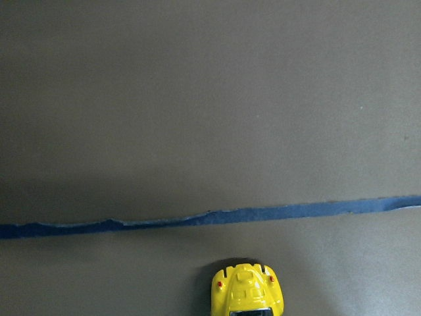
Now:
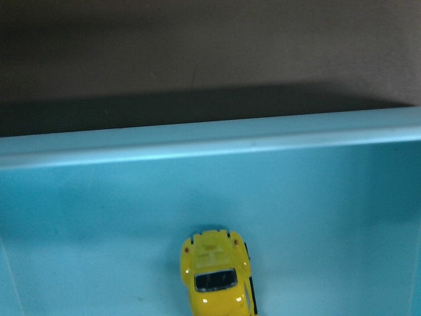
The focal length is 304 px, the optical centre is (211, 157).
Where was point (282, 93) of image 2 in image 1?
out of view
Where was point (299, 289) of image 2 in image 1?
out of view
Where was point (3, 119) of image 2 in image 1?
out of view
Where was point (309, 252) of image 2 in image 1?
out of view
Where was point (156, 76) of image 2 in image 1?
out of view
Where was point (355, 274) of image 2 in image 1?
out of view
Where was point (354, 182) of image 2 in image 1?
out of view
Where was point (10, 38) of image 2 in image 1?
out of view
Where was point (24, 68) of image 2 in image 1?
out of view
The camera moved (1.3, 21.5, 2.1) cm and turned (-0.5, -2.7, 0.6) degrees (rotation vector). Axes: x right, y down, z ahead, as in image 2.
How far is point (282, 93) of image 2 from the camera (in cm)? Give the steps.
Match in image 1: out of view, so can't triangulate
Depth by eye ≈ 21.0 cm
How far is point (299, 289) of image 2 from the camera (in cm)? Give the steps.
Match in image 1: out of view, so can't triangulate
Depth by eye ≈ 24.7 cm
